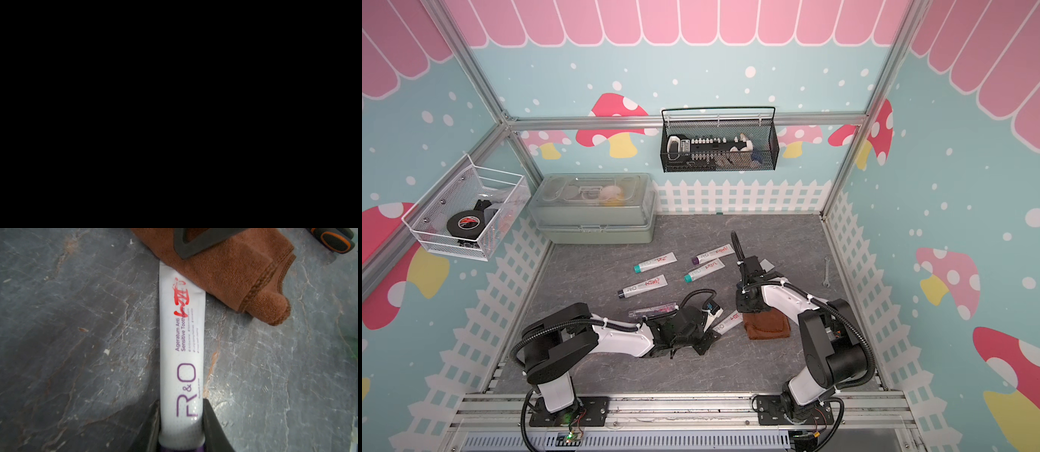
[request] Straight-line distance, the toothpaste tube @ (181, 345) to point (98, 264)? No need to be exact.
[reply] 11 centimetres
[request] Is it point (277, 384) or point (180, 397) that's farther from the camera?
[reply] point (277, 384)
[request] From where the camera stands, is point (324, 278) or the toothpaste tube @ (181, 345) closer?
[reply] the toothpaste tube @ (181, 345)
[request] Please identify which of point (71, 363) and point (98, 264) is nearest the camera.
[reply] point (71, 363)
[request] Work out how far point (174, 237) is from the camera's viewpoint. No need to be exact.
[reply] 11 centimetres
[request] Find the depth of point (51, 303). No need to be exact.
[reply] 10 centimetres
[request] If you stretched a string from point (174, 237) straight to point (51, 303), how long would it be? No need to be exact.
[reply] 11 centimetres
